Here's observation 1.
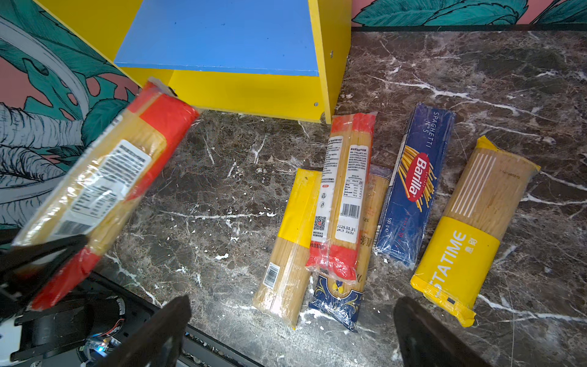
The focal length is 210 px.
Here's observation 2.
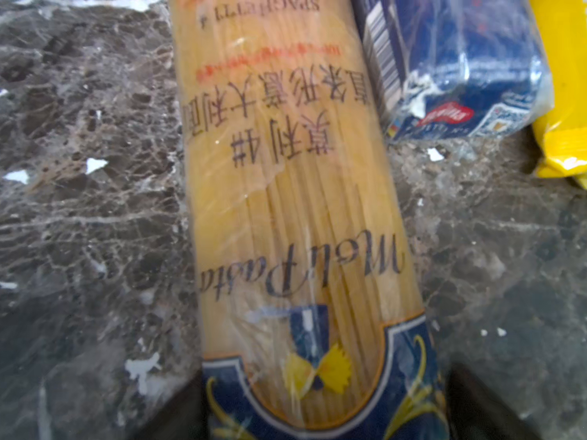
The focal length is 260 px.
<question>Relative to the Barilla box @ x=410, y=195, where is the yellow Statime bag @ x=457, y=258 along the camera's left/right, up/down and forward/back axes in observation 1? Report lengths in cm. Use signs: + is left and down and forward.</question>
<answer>[-5.8, +9.0, -2.4]</answer>
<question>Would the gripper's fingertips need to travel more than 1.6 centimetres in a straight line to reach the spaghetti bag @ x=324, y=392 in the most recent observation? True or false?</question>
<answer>True.</answer>
